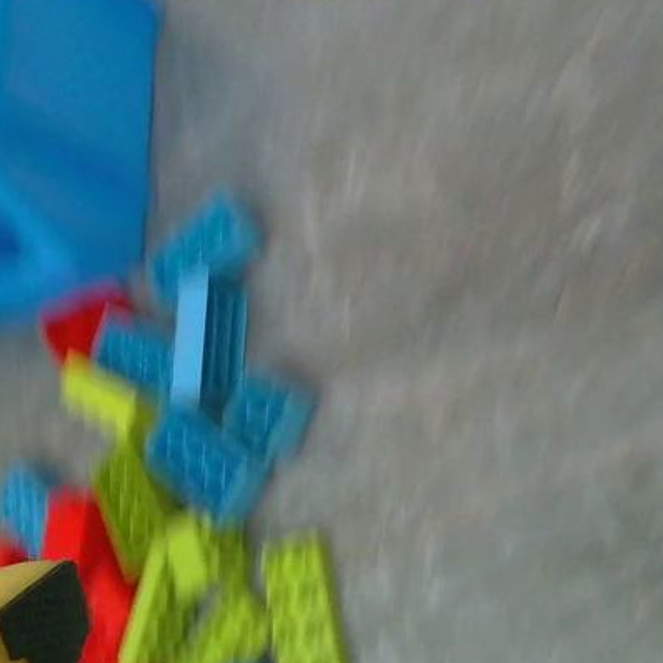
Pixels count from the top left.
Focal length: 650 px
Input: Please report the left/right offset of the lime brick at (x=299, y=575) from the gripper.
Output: 1.8 inches to the left
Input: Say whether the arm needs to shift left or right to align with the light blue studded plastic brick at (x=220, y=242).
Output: left
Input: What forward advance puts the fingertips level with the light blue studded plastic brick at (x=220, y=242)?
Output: approximately 10.6 inches
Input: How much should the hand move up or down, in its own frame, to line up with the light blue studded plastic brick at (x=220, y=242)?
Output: 1.2 inches down
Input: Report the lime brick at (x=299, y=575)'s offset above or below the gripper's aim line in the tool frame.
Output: 5.9 inches down
